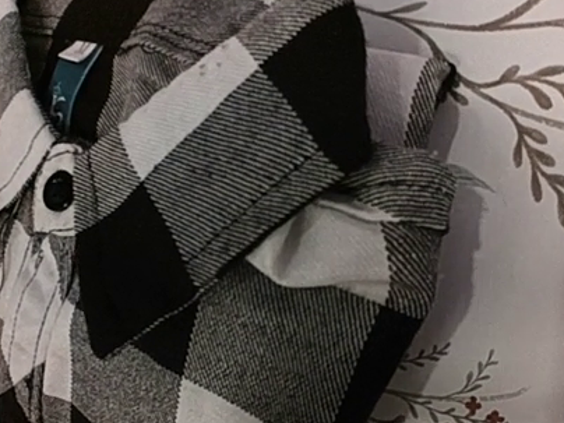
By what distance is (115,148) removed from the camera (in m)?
0.116

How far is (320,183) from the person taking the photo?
8.7cm

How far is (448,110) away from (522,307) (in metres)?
0.051

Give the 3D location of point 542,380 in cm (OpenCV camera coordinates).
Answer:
(5.9, 3.8, 9.3)

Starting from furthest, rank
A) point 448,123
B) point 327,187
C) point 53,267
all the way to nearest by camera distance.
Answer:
1. point 53,267
2. point 448,123
3. point 327,187

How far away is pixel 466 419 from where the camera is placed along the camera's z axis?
0.102 meters

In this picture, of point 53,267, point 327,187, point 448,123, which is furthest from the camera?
point 53,267

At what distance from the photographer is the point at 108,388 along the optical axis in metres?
0.117

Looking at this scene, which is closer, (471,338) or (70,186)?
(471,338)

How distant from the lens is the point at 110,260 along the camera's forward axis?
0.108 meters

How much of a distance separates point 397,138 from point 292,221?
0.031 m

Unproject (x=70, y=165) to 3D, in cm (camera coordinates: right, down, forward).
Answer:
(-6.2, -1.4, 13.1)

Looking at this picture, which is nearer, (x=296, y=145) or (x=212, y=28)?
(x=296, y=145)

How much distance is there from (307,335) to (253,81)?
5.3cm

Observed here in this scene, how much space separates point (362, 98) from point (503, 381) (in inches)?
2.83

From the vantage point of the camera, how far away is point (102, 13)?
139 mm

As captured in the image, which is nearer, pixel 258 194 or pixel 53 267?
pixel 258 194

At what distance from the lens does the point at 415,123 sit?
0.104 meters

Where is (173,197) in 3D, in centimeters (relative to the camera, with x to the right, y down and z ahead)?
(-2.4, -0.3, 10.3)

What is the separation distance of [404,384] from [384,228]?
0.050 m

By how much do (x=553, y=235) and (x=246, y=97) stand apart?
7.3 centimetres

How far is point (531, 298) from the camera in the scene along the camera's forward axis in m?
0.096

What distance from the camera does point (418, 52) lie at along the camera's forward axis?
0.116 metres
